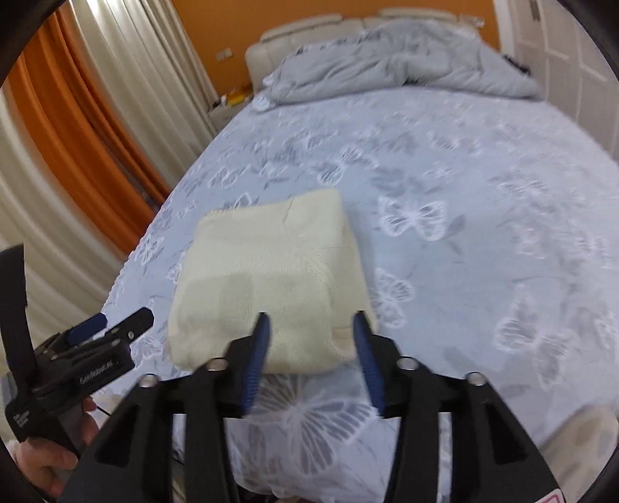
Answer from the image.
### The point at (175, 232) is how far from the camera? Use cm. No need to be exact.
51

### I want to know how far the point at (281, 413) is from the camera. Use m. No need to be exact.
0.23

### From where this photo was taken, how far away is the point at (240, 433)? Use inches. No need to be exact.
9

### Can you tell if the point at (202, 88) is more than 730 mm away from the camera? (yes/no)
Yes

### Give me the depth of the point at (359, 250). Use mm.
327

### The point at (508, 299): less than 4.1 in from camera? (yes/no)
No

